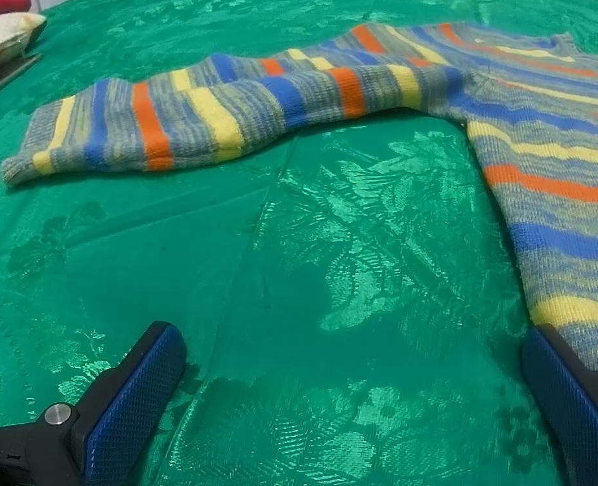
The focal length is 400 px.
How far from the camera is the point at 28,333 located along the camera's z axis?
9.7cm

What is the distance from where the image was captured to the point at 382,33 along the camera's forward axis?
0.22 meters

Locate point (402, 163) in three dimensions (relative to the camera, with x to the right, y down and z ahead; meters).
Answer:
(0.037, -0.029, 0.139)

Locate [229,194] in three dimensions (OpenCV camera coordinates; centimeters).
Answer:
(-2.4, -1.6, 13.4)

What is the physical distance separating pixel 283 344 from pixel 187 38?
257 millimetres

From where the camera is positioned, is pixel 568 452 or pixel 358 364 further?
pixel 358 364

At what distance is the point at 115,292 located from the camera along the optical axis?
0.350ft

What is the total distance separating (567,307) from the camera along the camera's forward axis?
0.09 m

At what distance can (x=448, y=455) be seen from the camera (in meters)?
0.07

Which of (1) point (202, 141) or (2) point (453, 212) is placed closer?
(2) point (453, 212)

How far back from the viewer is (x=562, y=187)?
11.8 centimetres

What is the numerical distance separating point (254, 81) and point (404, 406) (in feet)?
0.46

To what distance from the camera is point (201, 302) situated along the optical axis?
10.4 centimetres

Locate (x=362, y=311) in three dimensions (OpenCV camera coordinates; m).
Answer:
(0.016, 0.017, 0.099)

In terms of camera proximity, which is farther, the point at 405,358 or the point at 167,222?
the point at 167,222

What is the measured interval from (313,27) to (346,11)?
0.06 metres

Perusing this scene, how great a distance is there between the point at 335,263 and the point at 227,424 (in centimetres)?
5.2

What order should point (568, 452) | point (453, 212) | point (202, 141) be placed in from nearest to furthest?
point (568, 452), point (453, 212), point (202, 141)

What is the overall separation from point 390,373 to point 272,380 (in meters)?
0.03

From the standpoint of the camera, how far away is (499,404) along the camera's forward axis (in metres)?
0.08

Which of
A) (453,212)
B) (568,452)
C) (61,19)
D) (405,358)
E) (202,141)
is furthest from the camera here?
(61,19)

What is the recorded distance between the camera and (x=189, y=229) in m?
0.12

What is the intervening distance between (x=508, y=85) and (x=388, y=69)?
0.231 feet
